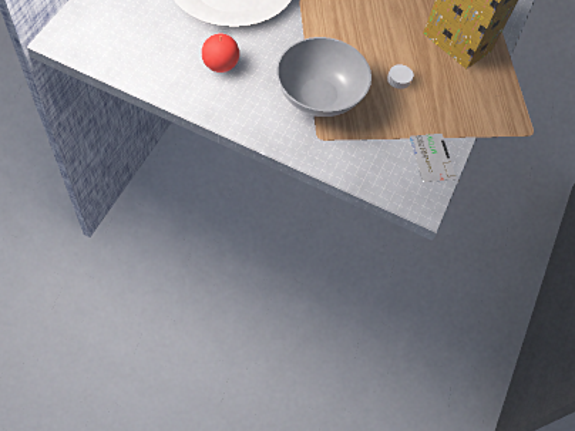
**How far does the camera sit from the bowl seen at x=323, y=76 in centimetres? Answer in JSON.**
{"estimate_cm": 114.1}

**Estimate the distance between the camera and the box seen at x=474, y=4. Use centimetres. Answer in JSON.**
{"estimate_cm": 108.4}

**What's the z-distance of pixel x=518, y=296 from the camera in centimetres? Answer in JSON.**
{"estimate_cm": 179.7}

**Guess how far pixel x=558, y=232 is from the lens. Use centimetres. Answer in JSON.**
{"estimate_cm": 188.8}

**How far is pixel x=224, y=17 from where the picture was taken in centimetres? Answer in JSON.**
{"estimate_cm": 117.4}

